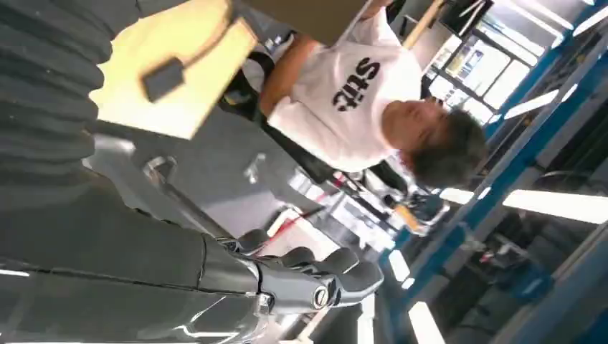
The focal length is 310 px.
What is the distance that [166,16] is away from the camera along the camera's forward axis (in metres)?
0.452

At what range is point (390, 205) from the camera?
2.310 meters
